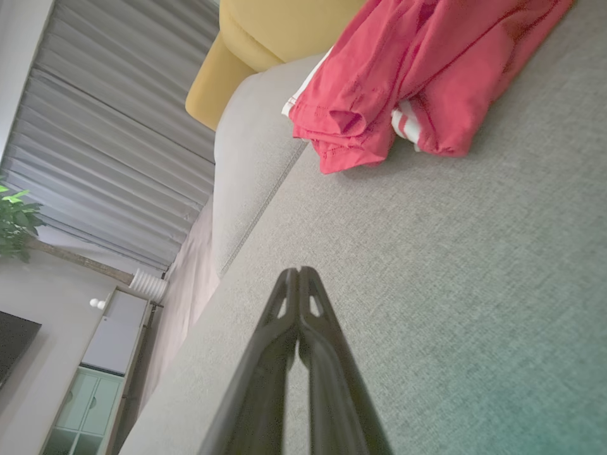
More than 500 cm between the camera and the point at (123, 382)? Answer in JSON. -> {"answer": false}
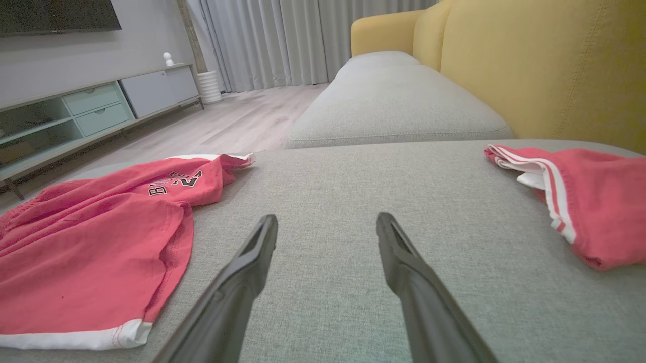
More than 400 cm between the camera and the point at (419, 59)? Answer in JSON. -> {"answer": false}
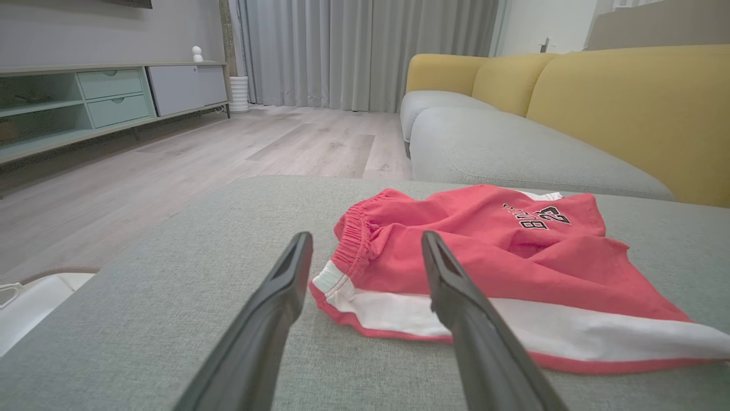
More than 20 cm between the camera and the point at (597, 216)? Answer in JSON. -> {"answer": true}
